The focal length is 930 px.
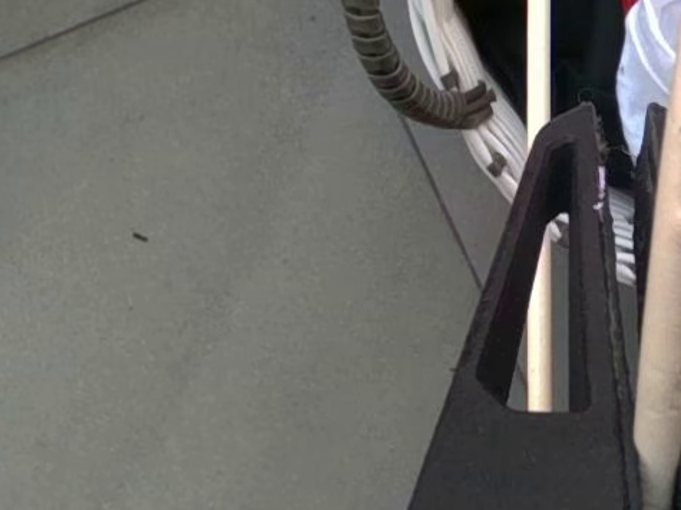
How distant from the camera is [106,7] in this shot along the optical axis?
2.186 feet

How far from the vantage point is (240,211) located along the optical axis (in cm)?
70.1

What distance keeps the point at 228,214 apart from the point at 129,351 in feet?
0.40

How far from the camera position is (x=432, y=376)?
73.4 centimetres

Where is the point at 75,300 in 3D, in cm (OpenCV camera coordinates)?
(-17.9, 3.0, 71.3)

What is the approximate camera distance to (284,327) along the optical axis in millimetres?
722

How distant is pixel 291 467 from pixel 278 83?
0.953 feet

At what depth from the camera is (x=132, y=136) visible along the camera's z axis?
0.69m

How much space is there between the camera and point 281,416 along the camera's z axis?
73.9 centimetres

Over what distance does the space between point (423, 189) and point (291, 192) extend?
0.312 ft

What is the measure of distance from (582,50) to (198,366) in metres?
0.43

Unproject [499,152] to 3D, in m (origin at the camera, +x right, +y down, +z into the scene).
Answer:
(0.063, -0.040, 0.363)

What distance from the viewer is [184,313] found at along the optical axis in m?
0.72

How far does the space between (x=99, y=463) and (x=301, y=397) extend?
0.489 feet

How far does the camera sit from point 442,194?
2.292 feet

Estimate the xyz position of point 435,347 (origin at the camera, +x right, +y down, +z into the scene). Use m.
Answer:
(0.075, 0.071, 0.729)

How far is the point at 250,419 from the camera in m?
0.74
